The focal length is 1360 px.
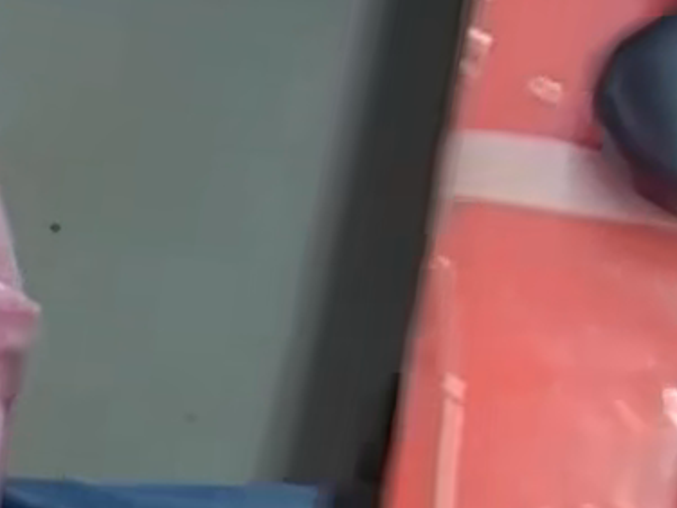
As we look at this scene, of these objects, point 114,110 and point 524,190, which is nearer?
point 524,190

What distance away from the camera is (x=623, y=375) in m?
0.285

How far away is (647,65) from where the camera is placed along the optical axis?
298 millimetres

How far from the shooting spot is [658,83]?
29.5cm

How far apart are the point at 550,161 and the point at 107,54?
69.91 inches

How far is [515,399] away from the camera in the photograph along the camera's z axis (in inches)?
11.24

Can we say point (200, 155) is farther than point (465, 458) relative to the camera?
Yes

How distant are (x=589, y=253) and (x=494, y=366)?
0.036 meters

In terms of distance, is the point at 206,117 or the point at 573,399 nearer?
the point at 573,399

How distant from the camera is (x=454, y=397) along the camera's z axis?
28.5cm

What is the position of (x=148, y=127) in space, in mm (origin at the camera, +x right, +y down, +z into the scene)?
(-257, -171, 1891)

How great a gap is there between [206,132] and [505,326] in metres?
1.552

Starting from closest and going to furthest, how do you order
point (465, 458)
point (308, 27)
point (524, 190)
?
point (465, 458), point (524, 190), point (308, 27)

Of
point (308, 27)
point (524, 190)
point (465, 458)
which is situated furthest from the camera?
point (308, 27)

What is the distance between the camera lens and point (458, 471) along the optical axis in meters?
0.280

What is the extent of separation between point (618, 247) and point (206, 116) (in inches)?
61.15

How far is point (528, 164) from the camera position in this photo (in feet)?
1.052

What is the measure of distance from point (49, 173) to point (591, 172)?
1612 millimetres

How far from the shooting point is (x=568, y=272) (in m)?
0.301

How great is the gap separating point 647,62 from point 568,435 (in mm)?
84

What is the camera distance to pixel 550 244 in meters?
0.306

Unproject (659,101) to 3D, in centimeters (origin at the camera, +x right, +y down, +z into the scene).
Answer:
(6.9, -3.3, 29.3)

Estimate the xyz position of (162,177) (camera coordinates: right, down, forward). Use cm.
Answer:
(-23.3, -10.1, 184.7)
